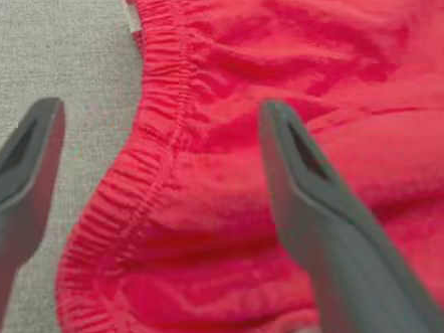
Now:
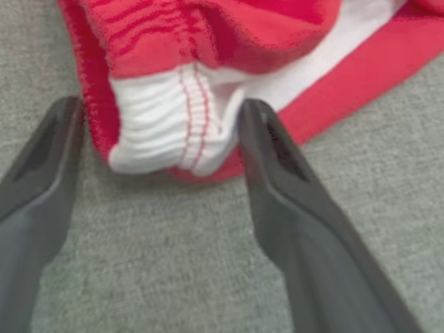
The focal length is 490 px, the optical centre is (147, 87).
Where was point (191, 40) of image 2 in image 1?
moved
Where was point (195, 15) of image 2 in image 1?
moved
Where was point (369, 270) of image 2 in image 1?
on the gripper
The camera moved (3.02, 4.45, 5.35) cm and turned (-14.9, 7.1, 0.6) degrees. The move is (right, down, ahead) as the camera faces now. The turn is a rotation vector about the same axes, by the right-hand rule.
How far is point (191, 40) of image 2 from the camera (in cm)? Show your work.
Match in image 1: it moved, so can't triangulate
Depth ~ 8.8 cm
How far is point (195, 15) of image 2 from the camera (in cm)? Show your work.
Match in image 1: it moved, so can't triangulate
Depth ~ 8.8 cm
